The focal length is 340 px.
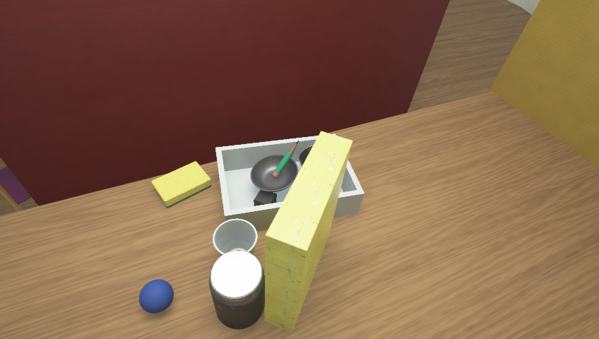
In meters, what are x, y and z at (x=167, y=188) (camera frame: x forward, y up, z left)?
(0.769, -0.044, 0.296)

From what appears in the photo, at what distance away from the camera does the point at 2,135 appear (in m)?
0.947

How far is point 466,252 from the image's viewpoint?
748 millimetres

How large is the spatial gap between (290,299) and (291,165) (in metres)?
0.357

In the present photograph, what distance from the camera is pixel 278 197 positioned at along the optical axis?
0.809m

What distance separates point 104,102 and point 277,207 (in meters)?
0.671

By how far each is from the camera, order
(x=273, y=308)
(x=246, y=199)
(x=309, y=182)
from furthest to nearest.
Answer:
(x=246, y=199), (x=273, y=308), (x=309, y=182)

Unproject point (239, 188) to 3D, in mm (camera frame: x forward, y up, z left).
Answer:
(817, -46, 143)

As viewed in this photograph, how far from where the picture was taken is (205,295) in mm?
640

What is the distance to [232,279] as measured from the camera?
529mm

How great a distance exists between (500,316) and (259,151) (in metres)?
0.609

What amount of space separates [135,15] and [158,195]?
0.479m

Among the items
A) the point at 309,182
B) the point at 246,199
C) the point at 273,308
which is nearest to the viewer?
the point at 309,182

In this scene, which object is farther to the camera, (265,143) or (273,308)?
(265,143)

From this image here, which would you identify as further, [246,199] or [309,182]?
[246,199]

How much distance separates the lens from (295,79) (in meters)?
1.247

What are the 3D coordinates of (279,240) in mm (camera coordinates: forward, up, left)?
(405, -84, 24)

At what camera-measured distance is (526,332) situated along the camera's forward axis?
63.8 centimetres

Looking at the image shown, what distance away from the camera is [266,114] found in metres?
1.303

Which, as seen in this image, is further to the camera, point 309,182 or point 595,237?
point 595,237

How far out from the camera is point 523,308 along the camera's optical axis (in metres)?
0.670

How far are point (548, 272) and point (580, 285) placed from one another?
0.062 meters

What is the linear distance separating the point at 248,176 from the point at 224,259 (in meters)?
0.321
